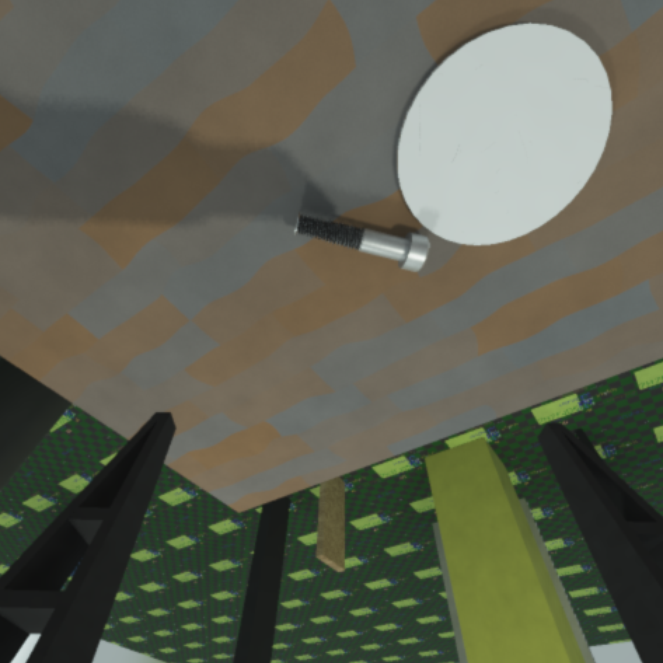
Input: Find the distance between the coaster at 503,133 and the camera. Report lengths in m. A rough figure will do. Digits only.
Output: 0.15
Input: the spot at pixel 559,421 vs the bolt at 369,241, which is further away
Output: spot at pixel 559,421
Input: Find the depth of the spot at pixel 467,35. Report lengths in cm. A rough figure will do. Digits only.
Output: 14
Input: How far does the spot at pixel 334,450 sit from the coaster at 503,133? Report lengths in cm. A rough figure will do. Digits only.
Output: 24
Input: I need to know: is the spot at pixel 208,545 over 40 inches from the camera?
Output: yes
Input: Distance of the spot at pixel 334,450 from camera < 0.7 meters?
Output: yes
